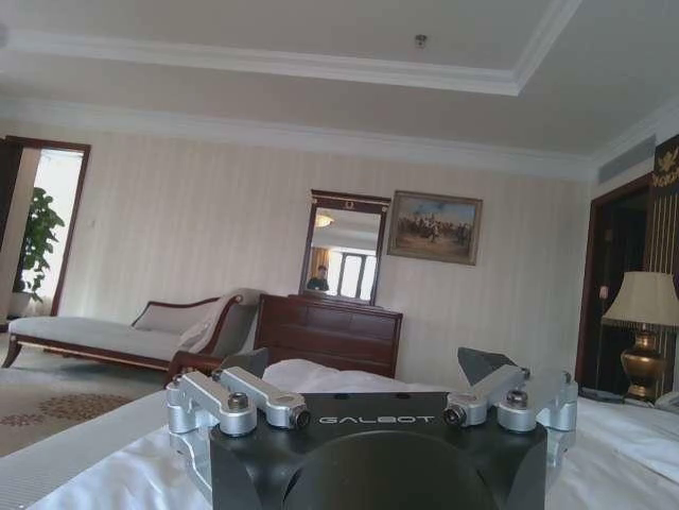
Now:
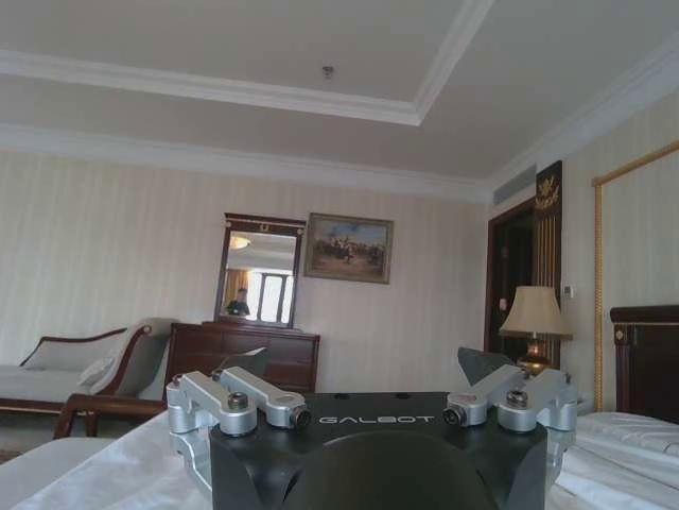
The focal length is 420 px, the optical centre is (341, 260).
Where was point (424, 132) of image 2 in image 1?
[523, 103]
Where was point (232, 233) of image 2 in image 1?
[318, 209]
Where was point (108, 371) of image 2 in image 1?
[205, 334]
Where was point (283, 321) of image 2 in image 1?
[365, 298]
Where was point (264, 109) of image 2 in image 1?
[354, 84]
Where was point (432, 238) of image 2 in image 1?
[525, 218]
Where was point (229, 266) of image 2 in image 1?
[313, 243]
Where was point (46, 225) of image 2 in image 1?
[152, 200]
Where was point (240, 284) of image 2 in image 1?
[321, 261]
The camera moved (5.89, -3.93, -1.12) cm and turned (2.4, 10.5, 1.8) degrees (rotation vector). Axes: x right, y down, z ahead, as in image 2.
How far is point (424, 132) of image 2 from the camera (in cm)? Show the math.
Same point in image 1: (523, 103)
Lens distortion: small
Without the rotation = (523, 103) rotated by (-2.4, -10.5, -1.8) degrees = (431, 127)
Parallax in x = 431 - 424 = 7 px, too small to triangulate
Estimated depth: about 327.6 cm
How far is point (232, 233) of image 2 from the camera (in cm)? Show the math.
Same point in image 1: (318, 209)
Lens distortion: small
Without the rotation = (318, 209) rotated by (-2.4, -10.5, -1.8) degrees = (238, 228)
Parallax in x = 238 - 232 = 6 px, too small to triangulate
Estimated depth: about 385.3 cm
